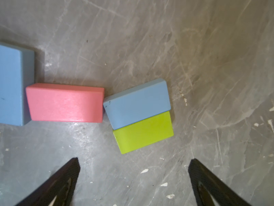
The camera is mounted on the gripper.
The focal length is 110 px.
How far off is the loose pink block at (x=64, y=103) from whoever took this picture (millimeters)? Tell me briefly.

The depth is 97 millimetres.

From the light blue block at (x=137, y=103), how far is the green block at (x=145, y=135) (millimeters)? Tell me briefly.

approx 36 millimetres

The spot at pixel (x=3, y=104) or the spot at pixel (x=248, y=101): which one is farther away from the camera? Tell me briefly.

It's the spot at pixel (x=248, y=101).

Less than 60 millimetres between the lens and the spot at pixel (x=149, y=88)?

no

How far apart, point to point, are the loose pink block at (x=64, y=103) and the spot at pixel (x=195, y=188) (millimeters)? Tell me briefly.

Looks like 120 millimetres.

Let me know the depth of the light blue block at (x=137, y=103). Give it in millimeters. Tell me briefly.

Approximately 108 millimetres.

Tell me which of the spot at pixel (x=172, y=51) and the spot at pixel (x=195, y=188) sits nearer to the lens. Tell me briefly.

Closer: the spot at pixel (x=195, y=188)

